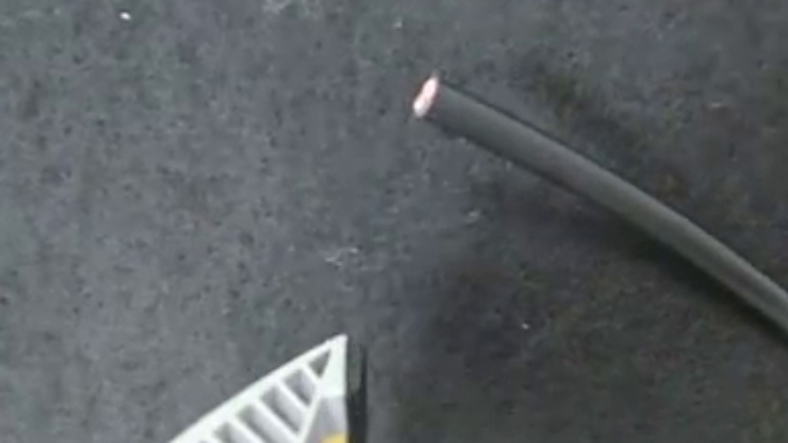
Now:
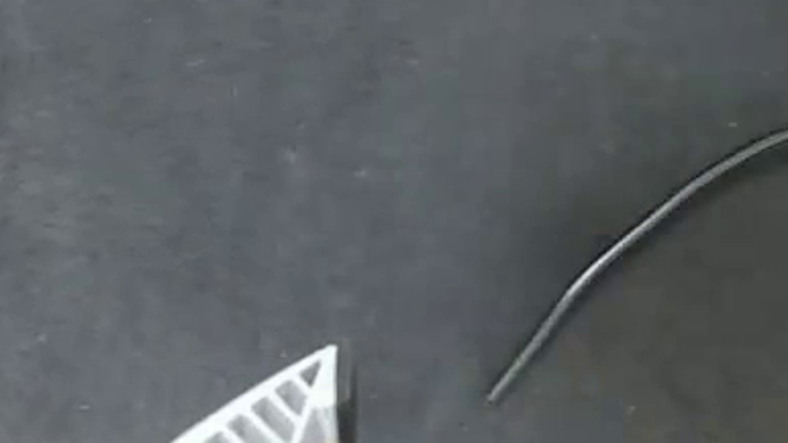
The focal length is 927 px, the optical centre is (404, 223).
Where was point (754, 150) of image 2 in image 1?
out of view
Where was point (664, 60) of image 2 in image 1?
out of view
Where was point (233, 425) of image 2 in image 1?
on the gripper
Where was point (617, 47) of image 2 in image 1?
out of view
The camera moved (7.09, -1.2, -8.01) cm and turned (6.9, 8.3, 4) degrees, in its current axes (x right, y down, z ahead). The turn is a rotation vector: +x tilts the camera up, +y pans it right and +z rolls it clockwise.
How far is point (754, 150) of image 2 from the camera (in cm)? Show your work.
Match in image 1: out of view, so can't triangulate
Depth by eye ~ 23.7 cm
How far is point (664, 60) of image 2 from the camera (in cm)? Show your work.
Match in image 1: out of view, so can't triangulate
Depth by eye ~ 23.4 cm
